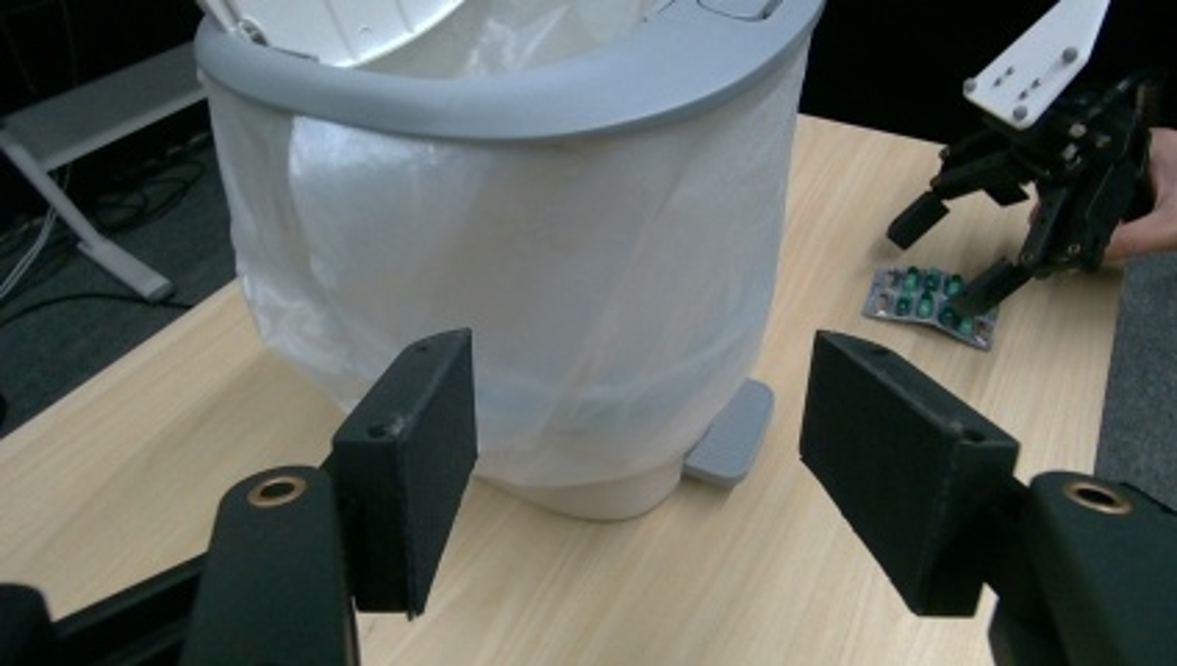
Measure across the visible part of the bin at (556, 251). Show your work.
Physical size ≈ 22.0 cm
Edge pixels: (237, 259), (778, 259)
Size in the image = 778 − 237 = 541 px
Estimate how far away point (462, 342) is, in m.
0.097
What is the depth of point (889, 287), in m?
0.426
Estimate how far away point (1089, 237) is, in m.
0.316
